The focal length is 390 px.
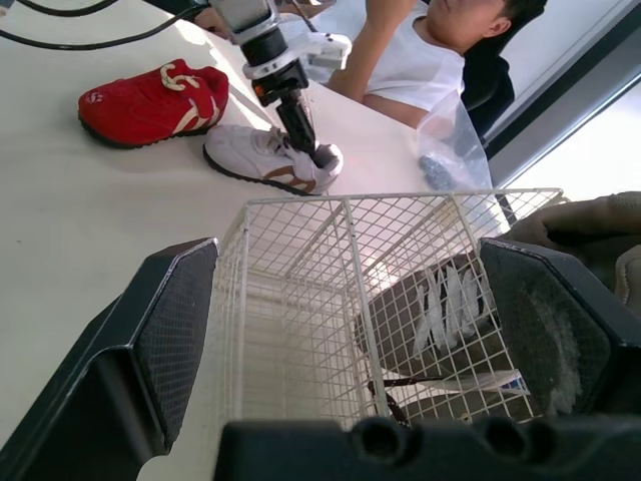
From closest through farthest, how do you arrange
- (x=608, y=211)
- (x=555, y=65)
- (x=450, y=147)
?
(x=608, y=211)
(x=450, y=147)
(x=555, y=65)

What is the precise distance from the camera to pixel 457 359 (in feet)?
0.838

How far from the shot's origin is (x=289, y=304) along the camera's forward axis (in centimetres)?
37.4

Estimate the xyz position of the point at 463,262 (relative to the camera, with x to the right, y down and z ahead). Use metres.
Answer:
(0.102, 0.015, 0.277)

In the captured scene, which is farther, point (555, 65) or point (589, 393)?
point (555, 65)

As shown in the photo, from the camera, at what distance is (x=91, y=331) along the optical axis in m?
0.060

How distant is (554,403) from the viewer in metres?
0.071

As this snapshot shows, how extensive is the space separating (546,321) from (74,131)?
41.5 centimetres

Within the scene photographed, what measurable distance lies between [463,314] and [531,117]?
0.959m

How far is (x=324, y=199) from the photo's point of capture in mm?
273

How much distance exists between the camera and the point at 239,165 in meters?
0.418

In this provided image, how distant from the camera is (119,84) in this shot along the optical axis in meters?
0.376

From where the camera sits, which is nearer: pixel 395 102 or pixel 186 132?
pixel 186 132

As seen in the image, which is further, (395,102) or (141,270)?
(395,102)

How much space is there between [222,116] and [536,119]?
885 millimetres

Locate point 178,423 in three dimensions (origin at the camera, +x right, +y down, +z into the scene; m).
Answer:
(-0.027, 0.034, 0.072)

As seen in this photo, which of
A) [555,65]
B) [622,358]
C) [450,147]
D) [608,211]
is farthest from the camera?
[555,65]

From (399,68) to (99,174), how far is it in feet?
2.294

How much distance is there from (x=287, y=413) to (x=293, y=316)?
90mm

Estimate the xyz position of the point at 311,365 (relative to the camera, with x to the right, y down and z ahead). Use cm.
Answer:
(-0.9, 11.1, 34.7)

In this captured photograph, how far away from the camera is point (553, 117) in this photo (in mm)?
1023

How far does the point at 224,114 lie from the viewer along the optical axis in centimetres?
49.1

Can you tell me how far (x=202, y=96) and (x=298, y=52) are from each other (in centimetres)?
11.0
